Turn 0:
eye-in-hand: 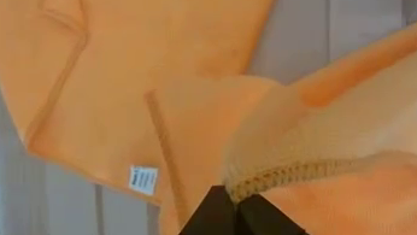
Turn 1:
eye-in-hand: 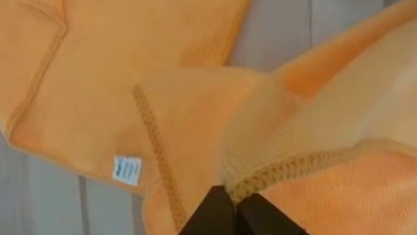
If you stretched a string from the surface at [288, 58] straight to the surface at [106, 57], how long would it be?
~129 millimeters
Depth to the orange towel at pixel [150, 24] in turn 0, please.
~283 millimeters
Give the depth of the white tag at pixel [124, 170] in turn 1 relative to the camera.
~294 millimeters
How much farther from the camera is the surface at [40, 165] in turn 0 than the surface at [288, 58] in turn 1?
44 millimeters
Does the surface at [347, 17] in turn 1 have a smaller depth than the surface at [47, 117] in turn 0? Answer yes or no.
yes
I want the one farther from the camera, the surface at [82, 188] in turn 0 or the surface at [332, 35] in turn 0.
the surface at [82, 188] in turn 0
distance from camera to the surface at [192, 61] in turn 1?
~274 millimeters
